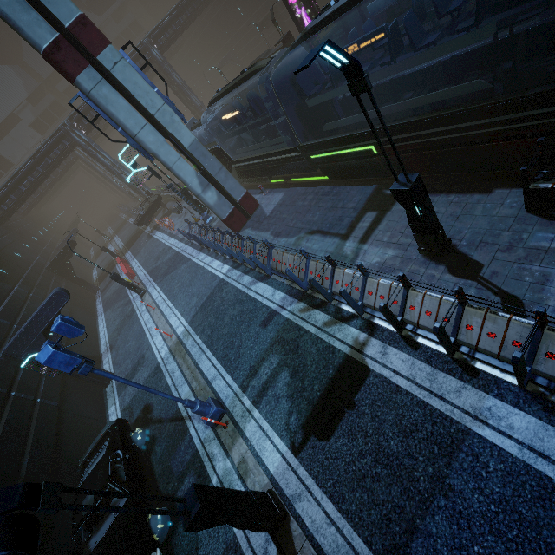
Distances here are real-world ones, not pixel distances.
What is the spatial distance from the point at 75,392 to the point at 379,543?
1474 cm

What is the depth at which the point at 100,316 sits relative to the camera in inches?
941

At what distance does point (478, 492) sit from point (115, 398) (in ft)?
49.6

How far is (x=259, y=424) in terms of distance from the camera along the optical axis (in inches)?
311

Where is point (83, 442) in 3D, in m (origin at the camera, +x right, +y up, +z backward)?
(-7.87, -6.71, -11.27)

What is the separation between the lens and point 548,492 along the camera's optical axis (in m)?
4.12

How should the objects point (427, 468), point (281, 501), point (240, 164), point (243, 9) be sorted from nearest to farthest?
point (427, 468) < point (281, 501) < point (240, 164) < point (243, 9)

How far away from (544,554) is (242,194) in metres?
15.3

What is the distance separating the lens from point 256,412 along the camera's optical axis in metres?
8.20

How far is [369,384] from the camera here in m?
6.61

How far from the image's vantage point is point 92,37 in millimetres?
10469

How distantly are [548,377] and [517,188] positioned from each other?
487cm

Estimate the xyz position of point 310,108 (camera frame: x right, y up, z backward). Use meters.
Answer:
(1.36, 6.85, -11.27)

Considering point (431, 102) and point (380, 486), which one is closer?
point (380, 486)

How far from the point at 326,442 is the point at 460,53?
36.8ft

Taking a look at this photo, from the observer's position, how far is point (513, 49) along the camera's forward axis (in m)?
6.53

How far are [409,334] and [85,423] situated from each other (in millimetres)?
13918

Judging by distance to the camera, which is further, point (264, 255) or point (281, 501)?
point (264, 255)

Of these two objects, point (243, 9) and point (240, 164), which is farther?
point (243, 9)

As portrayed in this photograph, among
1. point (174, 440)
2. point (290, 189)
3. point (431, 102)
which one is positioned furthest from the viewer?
point (290, 189)

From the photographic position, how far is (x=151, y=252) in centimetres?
2514

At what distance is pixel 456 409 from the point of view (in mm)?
5332

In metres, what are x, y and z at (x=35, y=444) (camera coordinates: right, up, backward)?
(-8.37, -5.77, -9.59)
